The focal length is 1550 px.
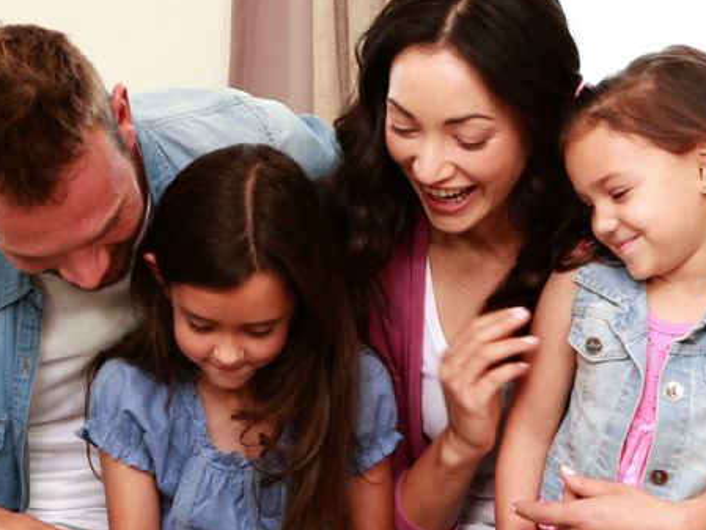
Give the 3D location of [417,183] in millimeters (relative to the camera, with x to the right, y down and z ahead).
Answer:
(71, -89, 1693)

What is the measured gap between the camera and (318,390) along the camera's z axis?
1.66 m

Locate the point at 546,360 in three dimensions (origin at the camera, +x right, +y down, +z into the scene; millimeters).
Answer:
(214, 106, 1711)

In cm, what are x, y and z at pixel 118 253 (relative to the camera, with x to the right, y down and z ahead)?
(-25, -1, 171)

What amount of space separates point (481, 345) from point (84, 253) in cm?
42

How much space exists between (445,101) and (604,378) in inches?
13.4

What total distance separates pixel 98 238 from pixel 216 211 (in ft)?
0.41

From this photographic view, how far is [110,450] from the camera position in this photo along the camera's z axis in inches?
66.0

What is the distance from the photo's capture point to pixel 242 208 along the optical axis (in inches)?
63.4

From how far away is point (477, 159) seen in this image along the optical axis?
1.66 meters

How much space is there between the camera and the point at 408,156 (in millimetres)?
1681

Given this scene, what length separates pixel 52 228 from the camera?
1.55 metres

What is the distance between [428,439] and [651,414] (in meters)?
0.30

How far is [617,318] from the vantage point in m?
1.66

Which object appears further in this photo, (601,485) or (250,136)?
(250,136)

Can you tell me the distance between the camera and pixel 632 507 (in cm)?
157

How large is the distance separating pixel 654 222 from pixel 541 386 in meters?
0.23

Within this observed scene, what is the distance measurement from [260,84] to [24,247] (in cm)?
119

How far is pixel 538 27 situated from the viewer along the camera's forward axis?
172cm
